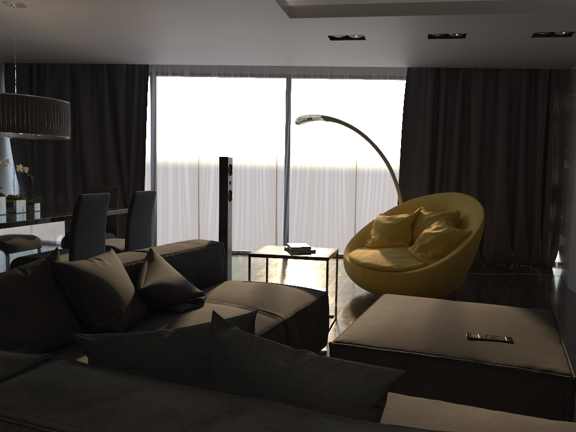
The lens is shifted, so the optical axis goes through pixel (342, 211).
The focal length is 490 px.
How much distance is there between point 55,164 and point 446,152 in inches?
208

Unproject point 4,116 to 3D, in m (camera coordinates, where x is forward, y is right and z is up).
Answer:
(3.83, -2.61, 0.73)

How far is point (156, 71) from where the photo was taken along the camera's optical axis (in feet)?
22.4

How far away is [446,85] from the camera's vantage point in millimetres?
6237

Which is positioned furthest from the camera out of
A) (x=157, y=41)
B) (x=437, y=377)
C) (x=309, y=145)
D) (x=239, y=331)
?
(x=309, y=145)

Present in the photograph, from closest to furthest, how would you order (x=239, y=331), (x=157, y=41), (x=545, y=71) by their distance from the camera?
(x=239, y=331) < (x=157, y=41) < (x=545, y=71)

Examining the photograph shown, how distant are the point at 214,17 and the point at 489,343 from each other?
359 centimetres

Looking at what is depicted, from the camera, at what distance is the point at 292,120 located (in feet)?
22.0

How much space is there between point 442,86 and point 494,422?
17.2 feet

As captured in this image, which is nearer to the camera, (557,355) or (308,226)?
(557,355)

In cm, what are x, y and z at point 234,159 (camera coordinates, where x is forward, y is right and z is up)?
(684, -149, 71)

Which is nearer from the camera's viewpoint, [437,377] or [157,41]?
[437,377]

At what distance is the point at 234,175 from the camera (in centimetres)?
685

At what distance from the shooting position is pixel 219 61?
608 cm

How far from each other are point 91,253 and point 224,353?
3127mm

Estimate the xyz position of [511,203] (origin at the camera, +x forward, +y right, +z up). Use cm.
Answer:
(646, 220, 9)

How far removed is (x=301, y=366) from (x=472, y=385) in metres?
1.22

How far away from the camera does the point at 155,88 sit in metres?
6.86

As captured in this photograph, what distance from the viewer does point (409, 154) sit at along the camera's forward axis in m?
6.37

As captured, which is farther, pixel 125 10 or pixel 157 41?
pixel 157 41

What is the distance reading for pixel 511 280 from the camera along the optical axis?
5.62 metres

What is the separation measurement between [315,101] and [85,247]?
3804 mm

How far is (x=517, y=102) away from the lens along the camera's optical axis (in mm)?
6283
